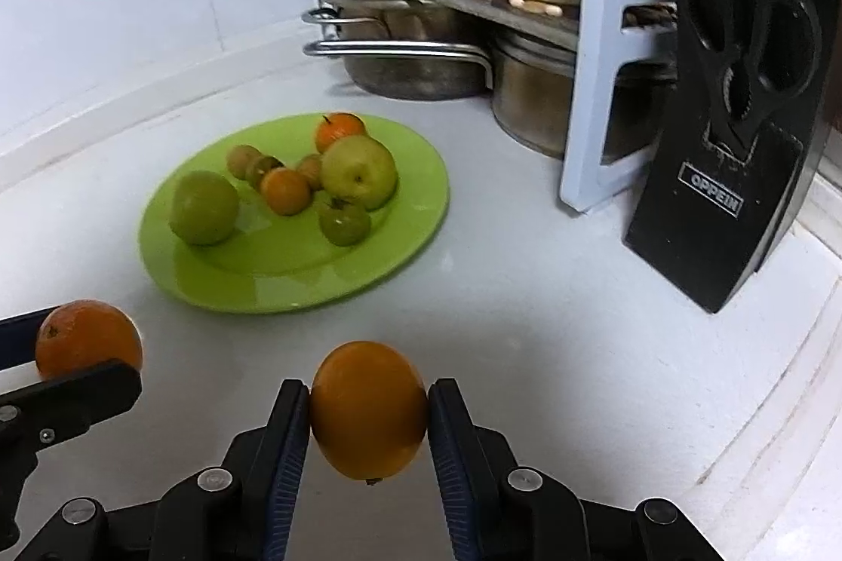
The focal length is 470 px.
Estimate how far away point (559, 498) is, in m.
0.071
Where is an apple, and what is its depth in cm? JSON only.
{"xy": [359, 171], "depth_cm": 28.6}
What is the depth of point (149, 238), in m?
0.298
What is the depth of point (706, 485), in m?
0.157
